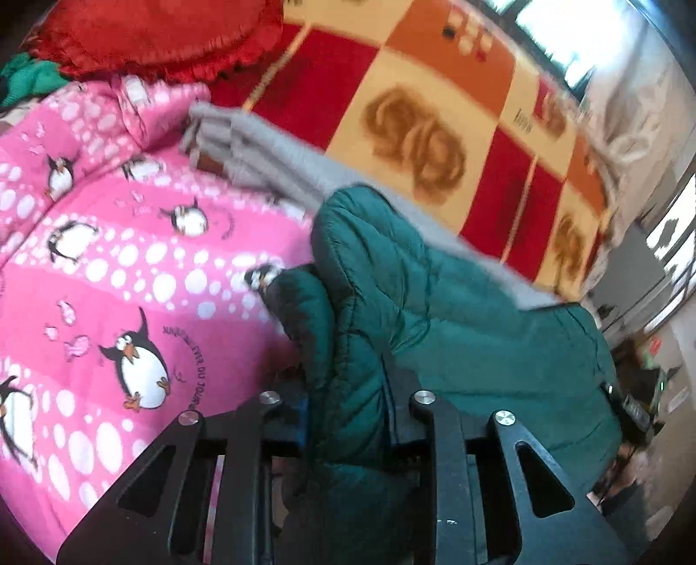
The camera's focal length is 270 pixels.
Q1. distance camera the point at [128, 199]
A1. about 184 millimetres

Q2. Is it the case that the point at [238, 381] is closer to the camera than the point at [470, 111]?
A2. yes

Q3. Distance from camera to the point at [256, 156]: does it exceed 100 millimetres?
A3. yes

